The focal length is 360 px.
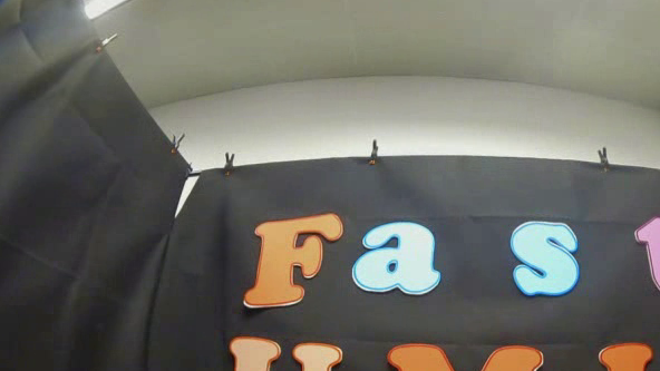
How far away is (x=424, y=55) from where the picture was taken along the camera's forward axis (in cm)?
256.6

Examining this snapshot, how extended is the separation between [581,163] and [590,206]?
0.732ft

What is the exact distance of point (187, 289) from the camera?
0.912 meters

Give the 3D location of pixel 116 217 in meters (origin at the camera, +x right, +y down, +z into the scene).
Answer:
(-0.592, 0.052, 0.842)

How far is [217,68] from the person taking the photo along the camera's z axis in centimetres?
285.9

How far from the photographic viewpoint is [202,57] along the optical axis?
2737 millimetres

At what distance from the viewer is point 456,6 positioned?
82.93 inches

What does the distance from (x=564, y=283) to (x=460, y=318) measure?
10.50 inches

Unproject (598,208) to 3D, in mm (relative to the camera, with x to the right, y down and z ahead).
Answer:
(725, 29, 770)

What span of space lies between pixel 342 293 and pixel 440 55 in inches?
94.60

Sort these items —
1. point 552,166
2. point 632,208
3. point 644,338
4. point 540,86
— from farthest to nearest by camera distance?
point 540,86, point 552,166, point 632,208, point 644,338

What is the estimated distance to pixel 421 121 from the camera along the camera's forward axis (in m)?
2.263

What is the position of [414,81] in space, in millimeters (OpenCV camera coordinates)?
(607, -962, 2659)

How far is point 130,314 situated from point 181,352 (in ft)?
0.596

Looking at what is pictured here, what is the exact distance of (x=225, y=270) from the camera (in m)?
0.958

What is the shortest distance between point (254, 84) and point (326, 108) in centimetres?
89.2

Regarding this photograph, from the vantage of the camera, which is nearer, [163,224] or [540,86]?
[163,224]

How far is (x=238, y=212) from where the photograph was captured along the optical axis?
1120mm

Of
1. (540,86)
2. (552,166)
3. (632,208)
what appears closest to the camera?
(632,208)

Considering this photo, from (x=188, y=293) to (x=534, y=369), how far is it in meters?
0.904

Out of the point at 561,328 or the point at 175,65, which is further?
the point at 175,65

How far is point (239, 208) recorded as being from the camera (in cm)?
113.1

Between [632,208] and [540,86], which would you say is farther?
[540,86]
